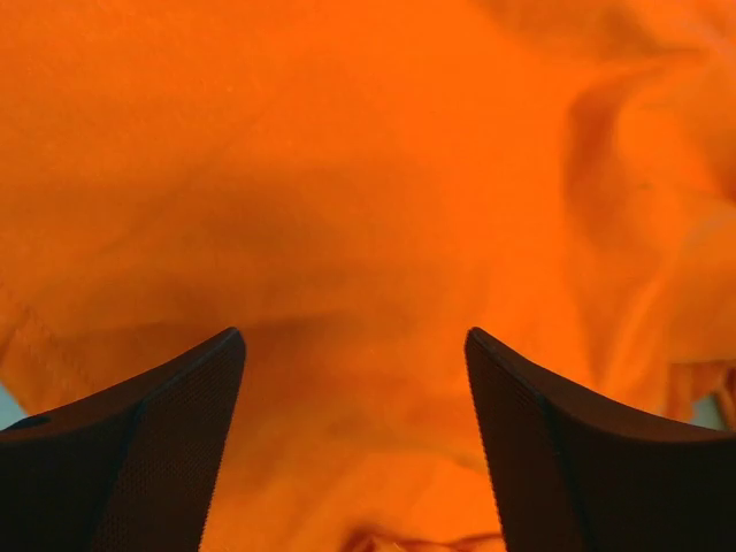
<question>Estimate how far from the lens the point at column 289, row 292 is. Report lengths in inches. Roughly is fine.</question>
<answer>7</answer>
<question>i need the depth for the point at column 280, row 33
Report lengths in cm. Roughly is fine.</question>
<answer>16</answer>
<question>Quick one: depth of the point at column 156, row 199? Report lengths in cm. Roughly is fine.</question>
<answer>16</answer>
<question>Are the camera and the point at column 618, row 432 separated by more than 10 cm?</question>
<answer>no</answer>
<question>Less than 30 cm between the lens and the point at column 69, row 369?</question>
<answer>yes</answer>
